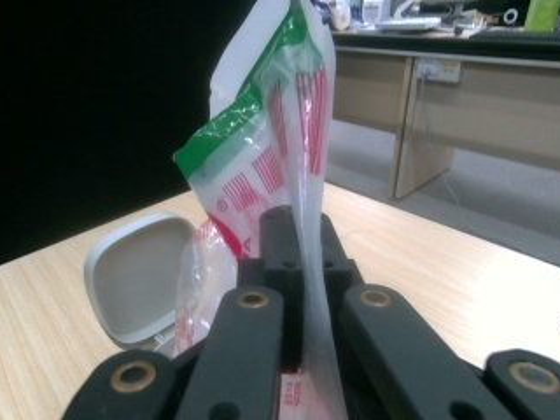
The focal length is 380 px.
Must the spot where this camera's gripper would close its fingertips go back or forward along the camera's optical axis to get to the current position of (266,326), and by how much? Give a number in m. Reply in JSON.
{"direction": "back", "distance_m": 0.049}

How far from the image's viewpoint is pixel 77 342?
36.4cm

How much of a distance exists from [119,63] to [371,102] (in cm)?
133.1

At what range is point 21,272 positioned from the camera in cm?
46.2

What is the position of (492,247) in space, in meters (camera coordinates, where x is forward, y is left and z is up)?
(0.495, -0.267, -0.047)

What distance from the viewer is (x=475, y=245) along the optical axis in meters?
0.498

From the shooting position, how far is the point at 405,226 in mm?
541

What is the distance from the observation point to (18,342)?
365 millimetres

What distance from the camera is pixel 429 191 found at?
1.968 meters

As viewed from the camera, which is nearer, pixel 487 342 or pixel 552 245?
pixel 487 342

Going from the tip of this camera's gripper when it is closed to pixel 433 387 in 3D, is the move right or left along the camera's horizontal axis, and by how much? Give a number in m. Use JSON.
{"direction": "right", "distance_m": 0.019}

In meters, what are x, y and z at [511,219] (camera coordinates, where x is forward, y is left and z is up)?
(1.726, -1.012, -0.042)

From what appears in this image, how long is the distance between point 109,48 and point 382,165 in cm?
175.3

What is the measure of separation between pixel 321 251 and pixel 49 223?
29.85 inches

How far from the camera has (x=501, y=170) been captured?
2.142 metres

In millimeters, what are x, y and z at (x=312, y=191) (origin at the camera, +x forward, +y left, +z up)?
(95, -8, 5)

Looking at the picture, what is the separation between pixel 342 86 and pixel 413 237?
4.906 feet

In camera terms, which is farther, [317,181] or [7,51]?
[7,51]

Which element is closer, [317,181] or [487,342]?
[317,181]

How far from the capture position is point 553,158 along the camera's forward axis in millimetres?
1371

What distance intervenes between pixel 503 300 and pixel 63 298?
0.480 meters

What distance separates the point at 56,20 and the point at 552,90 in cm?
143.0

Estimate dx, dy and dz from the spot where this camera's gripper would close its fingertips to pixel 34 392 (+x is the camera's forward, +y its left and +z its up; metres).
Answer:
(0.203, 0.216, -0.153)

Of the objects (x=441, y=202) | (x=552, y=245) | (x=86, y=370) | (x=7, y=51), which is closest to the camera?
(x=86, y=370)

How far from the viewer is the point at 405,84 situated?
5.346 feet

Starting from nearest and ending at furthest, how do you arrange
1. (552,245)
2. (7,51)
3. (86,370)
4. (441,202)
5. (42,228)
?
(86,370)
(7,51)
(42,228)
(552,245)
(441,202)

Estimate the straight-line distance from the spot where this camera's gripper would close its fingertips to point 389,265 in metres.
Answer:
0.380
